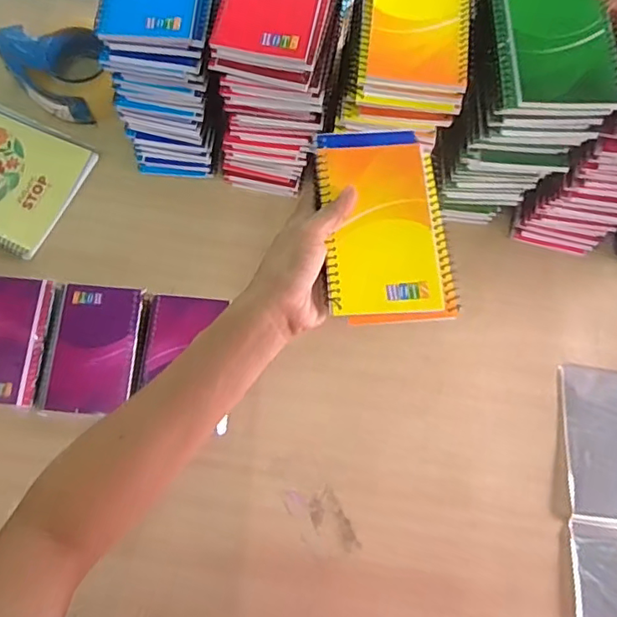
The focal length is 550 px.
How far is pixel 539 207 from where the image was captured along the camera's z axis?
64.6 centimetres

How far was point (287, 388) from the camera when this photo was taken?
1.999 ft

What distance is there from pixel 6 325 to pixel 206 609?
360 mm

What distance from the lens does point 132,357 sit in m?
0.56

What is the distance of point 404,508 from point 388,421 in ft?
0.28

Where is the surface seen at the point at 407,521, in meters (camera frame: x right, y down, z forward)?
(0.096, 0.212, 0.601)

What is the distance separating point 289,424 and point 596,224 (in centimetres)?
41.7

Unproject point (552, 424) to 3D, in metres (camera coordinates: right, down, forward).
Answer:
(0.258, 0.121, 0.650)

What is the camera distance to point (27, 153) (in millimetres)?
656

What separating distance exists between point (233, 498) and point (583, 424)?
1.263ft

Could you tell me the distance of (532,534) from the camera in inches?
24.27

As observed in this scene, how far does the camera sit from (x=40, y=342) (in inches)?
21.81

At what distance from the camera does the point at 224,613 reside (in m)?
0.57

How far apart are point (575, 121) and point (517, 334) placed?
26.6 centimetres

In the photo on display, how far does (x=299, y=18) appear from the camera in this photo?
1.452ft

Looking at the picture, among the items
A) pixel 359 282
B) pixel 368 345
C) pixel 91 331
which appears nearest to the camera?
pixel 359 282

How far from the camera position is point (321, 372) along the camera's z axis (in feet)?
2.02

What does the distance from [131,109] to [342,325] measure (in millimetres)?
326

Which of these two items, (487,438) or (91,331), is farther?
(487,438)

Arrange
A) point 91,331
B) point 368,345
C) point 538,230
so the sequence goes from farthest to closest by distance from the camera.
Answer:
point 538,230 → point 368,345 → point 91,331

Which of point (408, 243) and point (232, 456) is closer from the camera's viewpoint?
point (408, 243)

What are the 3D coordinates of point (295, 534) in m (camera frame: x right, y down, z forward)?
(-0.017, 0.229, 0.594)
